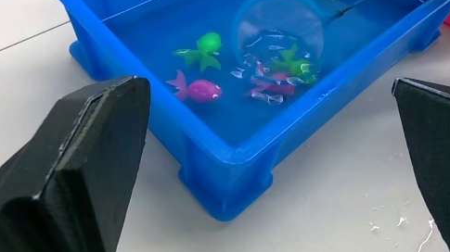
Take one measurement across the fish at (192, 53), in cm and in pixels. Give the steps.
True size ≈ 3.2 cm
Opposite edges: (177, 55), (219, 50)
Apparent size = √((219 - 177)² + (55 - 50)²) = 42 px
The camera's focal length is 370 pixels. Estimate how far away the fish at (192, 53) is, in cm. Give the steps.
Depth = focal length × true size / apparent size = 370 × 3.2 / 42 = 28.2 cm
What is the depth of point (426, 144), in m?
0.08
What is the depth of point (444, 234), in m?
0.08
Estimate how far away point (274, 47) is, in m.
0.28
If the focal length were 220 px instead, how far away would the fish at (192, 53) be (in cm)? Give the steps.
Depth = focal length × true size / apparent size = 220 × 3.2 / 42 = 16.8 cm
